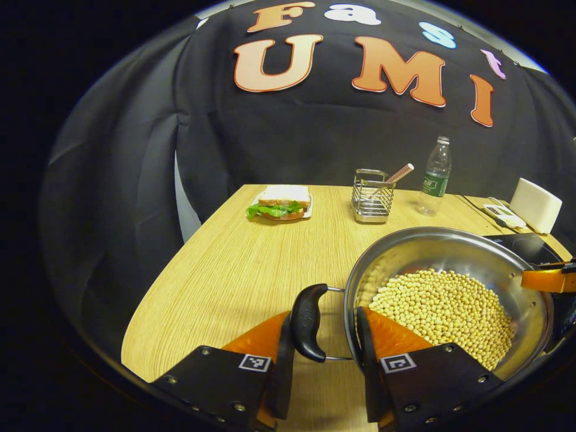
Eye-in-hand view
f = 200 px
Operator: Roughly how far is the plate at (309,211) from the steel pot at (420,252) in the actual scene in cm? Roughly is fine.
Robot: Straight line: 25cm.
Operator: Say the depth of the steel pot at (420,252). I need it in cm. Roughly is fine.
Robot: I'd estimate 20cm.
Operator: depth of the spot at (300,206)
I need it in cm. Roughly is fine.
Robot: That's 38cm.
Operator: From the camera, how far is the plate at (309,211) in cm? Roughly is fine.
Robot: It's roughly 41cm from the lens.
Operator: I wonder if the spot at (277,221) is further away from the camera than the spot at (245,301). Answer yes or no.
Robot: yes
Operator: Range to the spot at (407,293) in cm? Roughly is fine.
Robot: 18cm or so.
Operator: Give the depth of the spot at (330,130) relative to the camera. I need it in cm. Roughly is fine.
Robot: I'd say 56cm.
